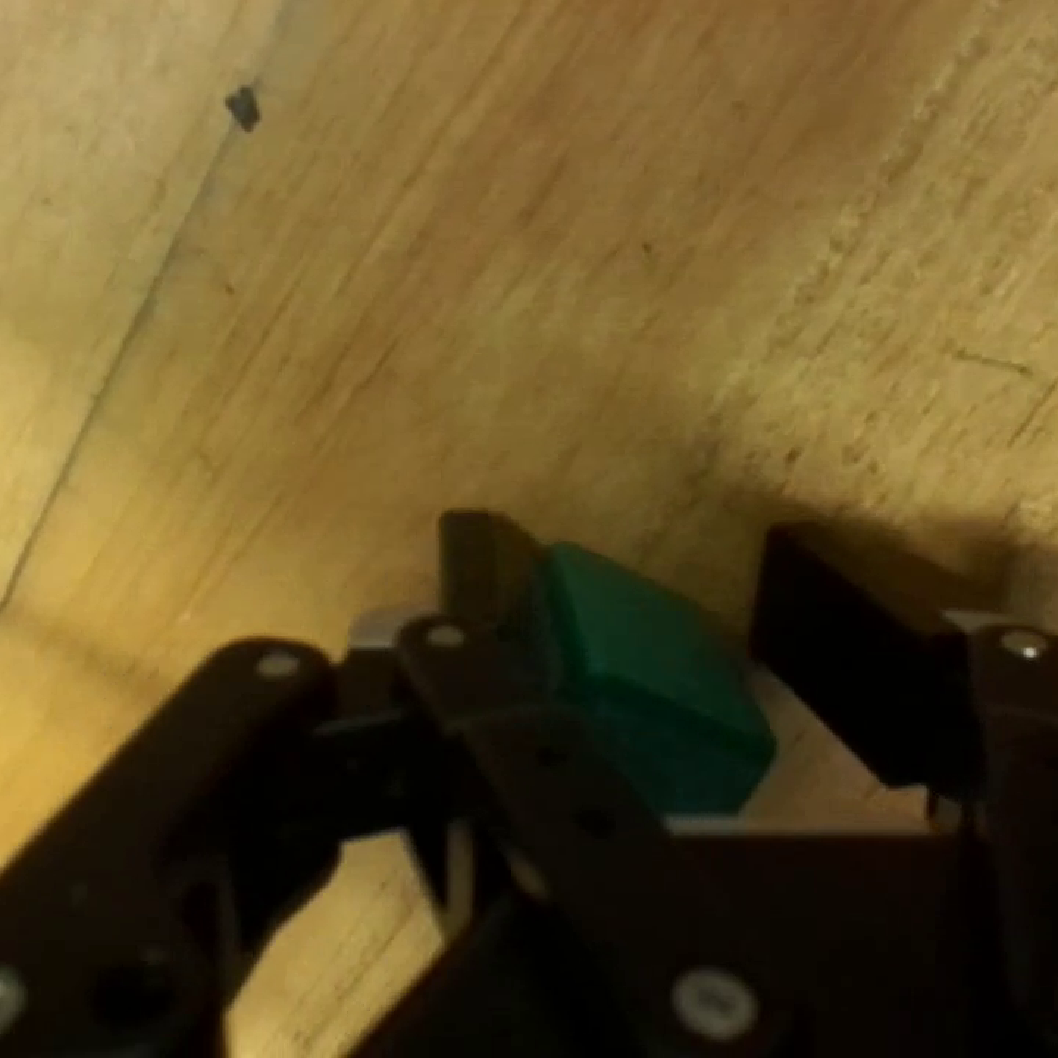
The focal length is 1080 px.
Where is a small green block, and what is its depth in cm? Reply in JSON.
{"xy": [647, 661], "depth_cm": 14.2}
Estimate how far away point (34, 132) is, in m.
0.163
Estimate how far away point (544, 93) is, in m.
0.154
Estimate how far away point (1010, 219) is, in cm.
15.4
